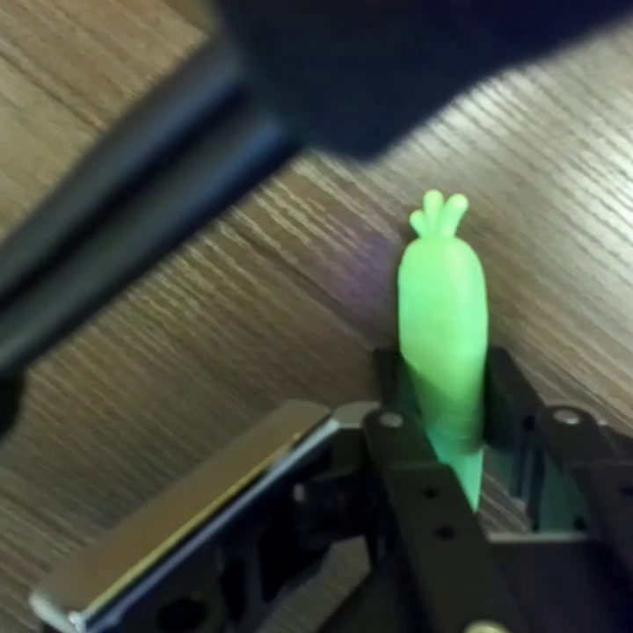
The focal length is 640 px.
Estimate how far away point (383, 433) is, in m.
0.122
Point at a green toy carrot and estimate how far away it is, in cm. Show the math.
Pixel: (443, 303)
Opposite edges: (398, 350), (488, 350)
Size in pixels = 488 − 398 = 90 px
Actual size ≈ 2.2 cm
Depth = focal length × actual size ÷ size in pixels = 640 × 2.2 ÷ 90 = 15.6 cm
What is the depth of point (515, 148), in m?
0.167
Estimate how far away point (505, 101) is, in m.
0.165
